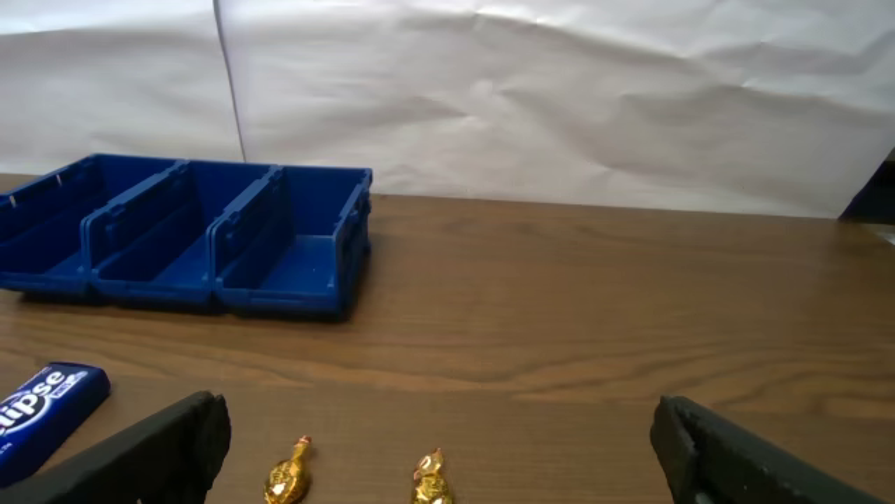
At which pixel can you see a blue pack, and how far away, in centimeters?
(41, 406), 26 cm

